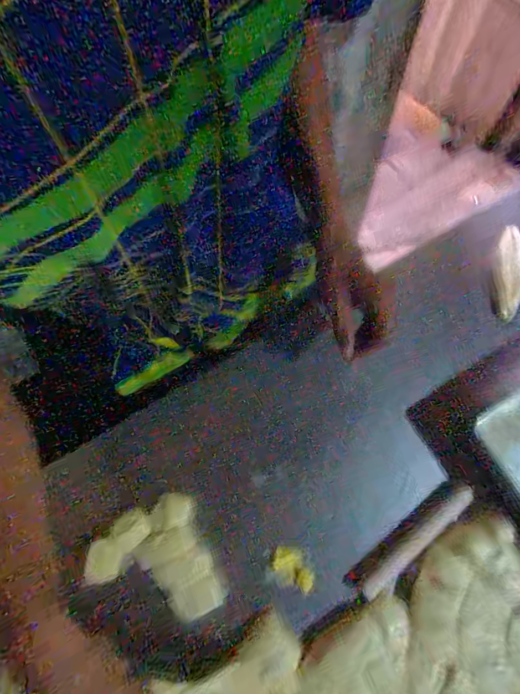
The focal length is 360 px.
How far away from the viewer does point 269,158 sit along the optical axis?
381 mm

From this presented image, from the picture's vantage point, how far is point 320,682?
0.363m

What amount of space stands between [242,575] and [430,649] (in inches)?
8.48

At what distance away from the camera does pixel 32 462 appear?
15.00 inches

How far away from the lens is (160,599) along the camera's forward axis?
40.2cm

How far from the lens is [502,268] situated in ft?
1.631

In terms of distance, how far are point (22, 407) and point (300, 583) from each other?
35.4 centimetres

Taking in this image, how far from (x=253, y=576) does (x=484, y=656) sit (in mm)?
260

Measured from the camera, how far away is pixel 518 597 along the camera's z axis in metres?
0.368

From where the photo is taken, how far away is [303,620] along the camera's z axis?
393mm

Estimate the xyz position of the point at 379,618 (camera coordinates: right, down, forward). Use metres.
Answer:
(0.132, 0.297, 0.379)

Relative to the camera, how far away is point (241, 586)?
0.414 metres

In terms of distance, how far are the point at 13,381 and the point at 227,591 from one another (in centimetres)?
31.8

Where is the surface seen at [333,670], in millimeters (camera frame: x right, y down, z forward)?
(78, 340, 366)

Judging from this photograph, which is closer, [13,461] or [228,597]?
[13,461]

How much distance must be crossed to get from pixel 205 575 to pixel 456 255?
1.830ft

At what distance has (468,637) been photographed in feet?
1.188

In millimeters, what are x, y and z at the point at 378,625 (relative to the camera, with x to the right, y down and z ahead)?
(130, 302, 375)

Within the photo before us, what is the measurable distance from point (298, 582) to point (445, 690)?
0.179 meters
